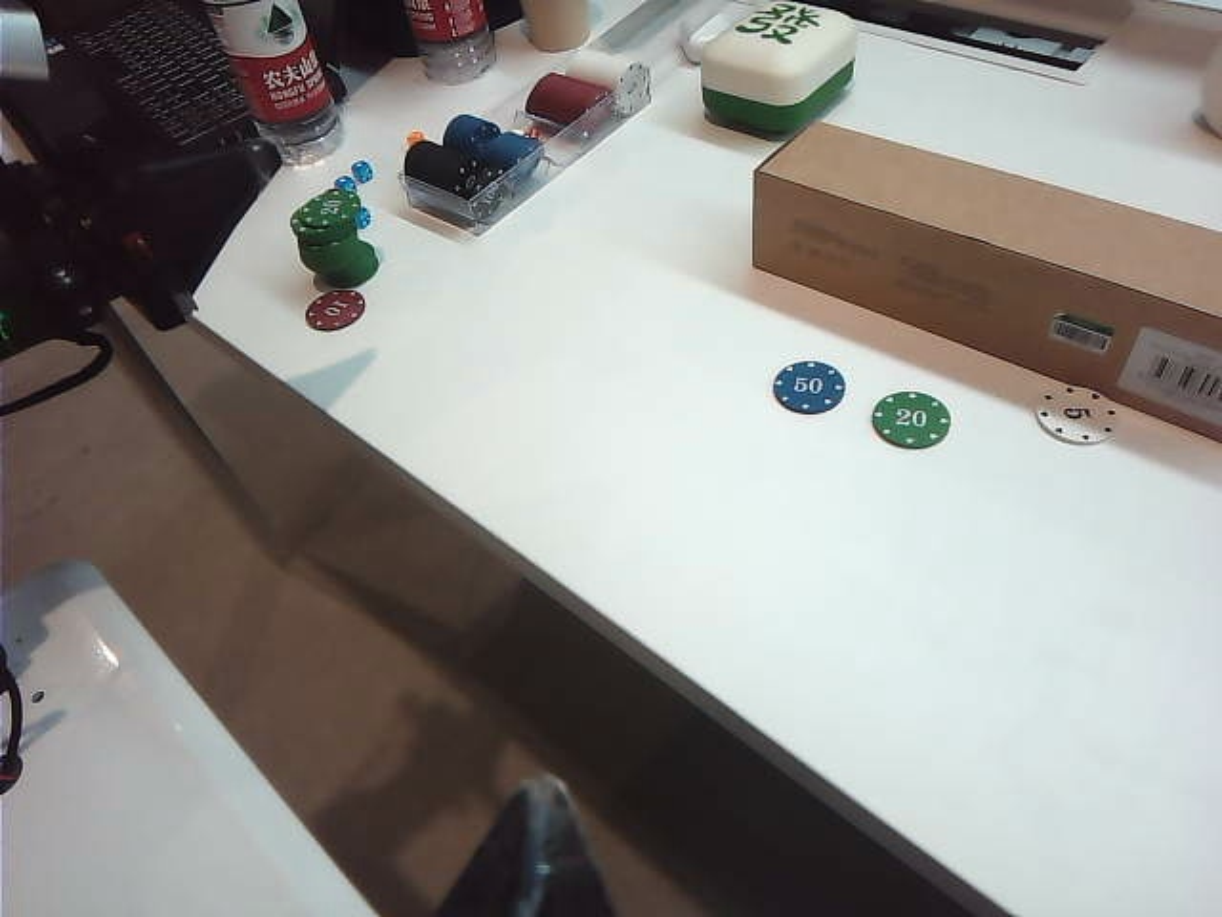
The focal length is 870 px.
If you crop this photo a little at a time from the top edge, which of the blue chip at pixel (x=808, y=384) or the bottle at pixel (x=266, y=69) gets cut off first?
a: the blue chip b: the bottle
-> b
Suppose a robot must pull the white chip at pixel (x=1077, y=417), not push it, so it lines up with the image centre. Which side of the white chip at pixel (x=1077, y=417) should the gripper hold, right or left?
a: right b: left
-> b
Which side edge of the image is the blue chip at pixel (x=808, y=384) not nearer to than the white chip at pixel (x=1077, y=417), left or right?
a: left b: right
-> b
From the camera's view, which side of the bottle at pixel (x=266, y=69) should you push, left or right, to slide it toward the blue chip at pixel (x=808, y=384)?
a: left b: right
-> a
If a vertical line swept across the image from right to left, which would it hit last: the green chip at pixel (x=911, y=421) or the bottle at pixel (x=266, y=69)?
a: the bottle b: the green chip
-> a
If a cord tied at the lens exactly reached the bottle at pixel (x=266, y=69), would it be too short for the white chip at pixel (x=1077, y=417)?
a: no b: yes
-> a
